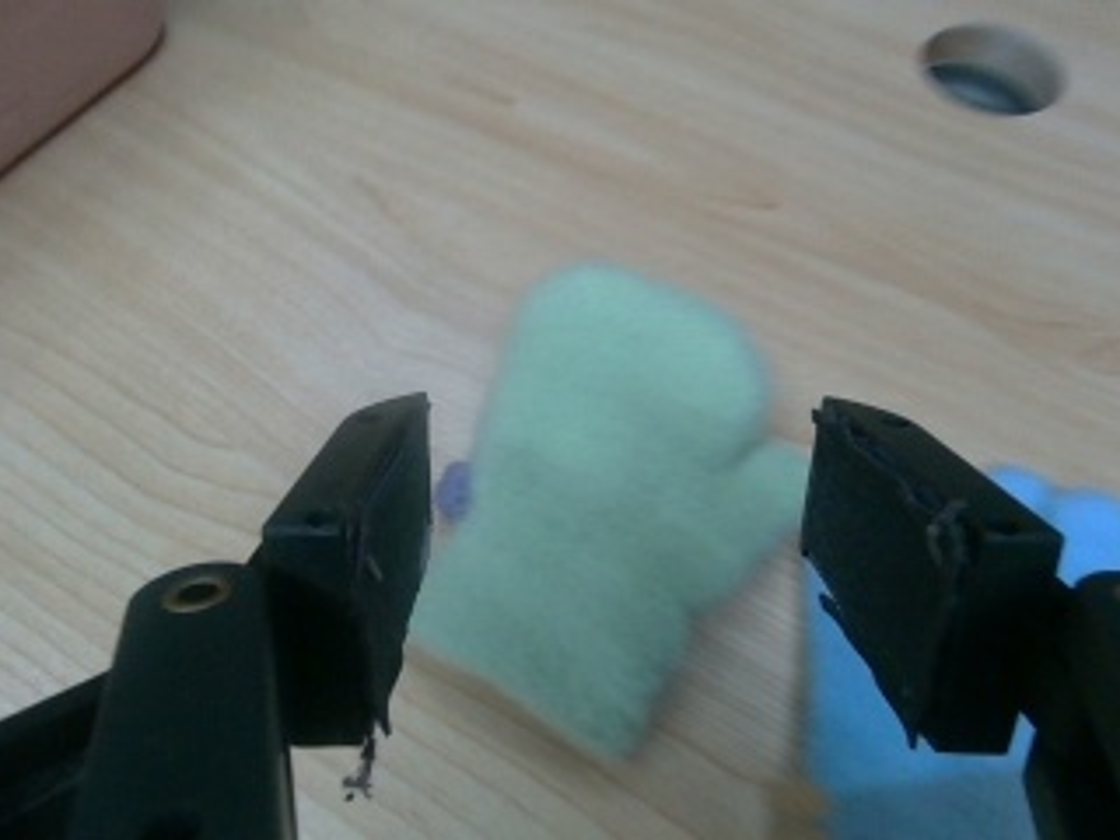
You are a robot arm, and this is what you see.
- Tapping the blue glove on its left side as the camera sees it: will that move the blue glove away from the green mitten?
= yes
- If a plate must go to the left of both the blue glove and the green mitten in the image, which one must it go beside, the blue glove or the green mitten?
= the green mitten
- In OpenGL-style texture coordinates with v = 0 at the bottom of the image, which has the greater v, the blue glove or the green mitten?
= the green mitten
